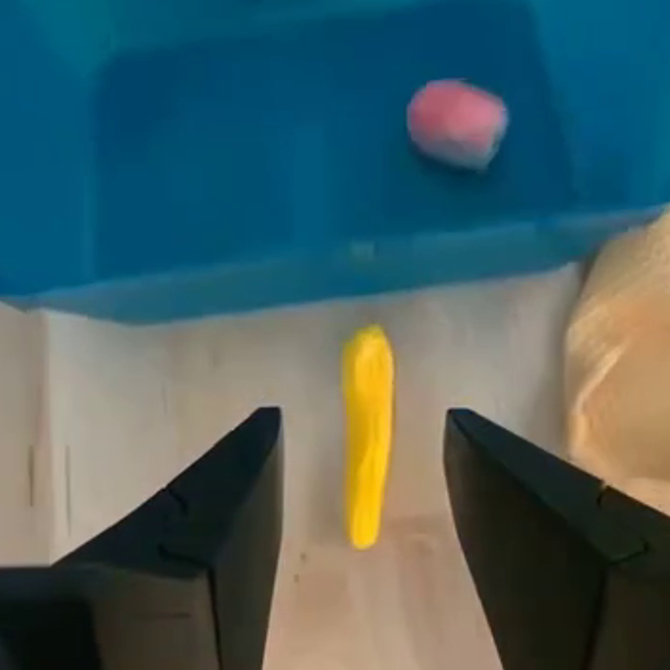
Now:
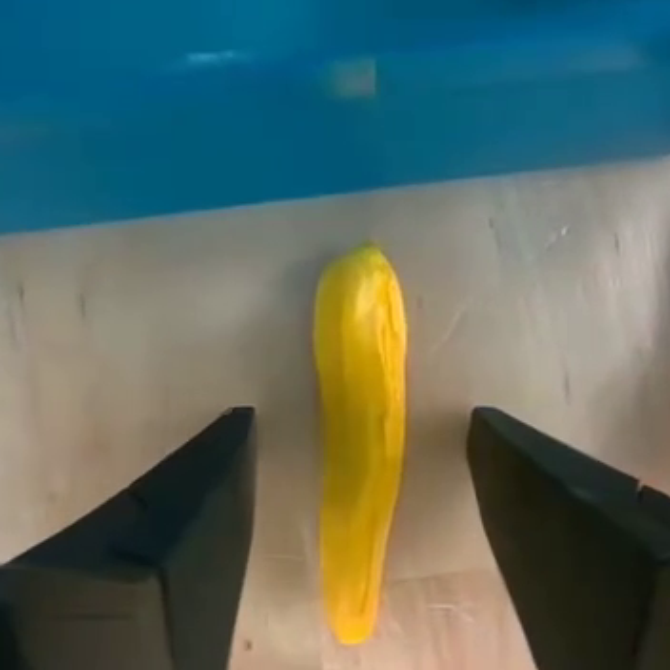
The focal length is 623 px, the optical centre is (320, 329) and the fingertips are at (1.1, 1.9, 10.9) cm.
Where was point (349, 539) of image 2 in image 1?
[359, 478]
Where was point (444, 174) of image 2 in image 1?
[414, 284]
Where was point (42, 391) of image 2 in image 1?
[190, 408]
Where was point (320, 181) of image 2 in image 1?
[344, 290]
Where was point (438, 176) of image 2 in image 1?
[411, 285]
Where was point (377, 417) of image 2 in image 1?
[375, 414]
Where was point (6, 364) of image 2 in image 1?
[171, 392]
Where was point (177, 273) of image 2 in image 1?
[265, 342]
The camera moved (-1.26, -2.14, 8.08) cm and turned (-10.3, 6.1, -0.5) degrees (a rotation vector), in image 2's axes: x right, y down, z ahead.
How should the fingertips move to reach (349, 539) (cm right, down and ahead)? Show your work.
Same point in image 1: (359, 478)
Lens distortion: small
With the camera's turn undone = (359, 478) rotated by (10.3, -6.1, 0.5) degrees = (291, 363)
Parallax in y = 363 - 539 = -176 px
Pixels from centre = 363 - 329 = 34 px
Depth = (focal length × move down - pixels from centre × move ahead) / parallax = (623 × (-2.14) - 34 × 8.08) / (-176) = (-1333.22 - 274.72) / (-176) = -1607.94 / (-176) = 9.1 cm
Right of the camera = (x - centre x) × depth / focal length = (349 - 320) × 9.1 / 623 = 0.4 cm
Down from the camera = (y - centre y) × depth / focal length = (539 - 329) × 9.1 / 623 = 3.1 cm
From the fingertips = (right, down, depth) - fingertips = (0.4, 3.1, 9.1) - (1.1, 1.9, 10.9) = (-0.7, 1.2, -1.8) cm
Between the fingers? yes
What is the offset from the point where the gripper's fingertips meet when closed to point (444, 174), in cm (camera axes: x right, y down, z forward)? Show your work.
Same point in image 1: (414, 284)
Lens distortion: small
With the camera's turn undone = (414, 284) rotated by (10.3, -6.1, 0.5) degrees = (349, 170)
Parallax in x = 349 - 444 = -95 px
Pixels from centre = 349 - 320 = 29 px
Depth = (focal length × move right - pixels from centre × move ahead) / parallax = (623 × (-1.26) - 29 × 8.08) / (-95) = (-784.98 - 234.32) / (-95) = -1019.3 / (-95) = 10.7 cm
Right of the camera = (x - centre x) × depth / focal length = (444 - 320) × 10.7 / 623 = 2.1 cm
Down from the camera = (y - centre y) × depth / focal length = (174 - 329) × 10.7 / 623 = -2.7 cm
From the fingertips = (right, down, depth) - fingertips = (2.1, -2.7, 10.7) - (1.1, 1.9, 10.9) = (1.0, -4.6, -0.2) cm
Between the fingers? no
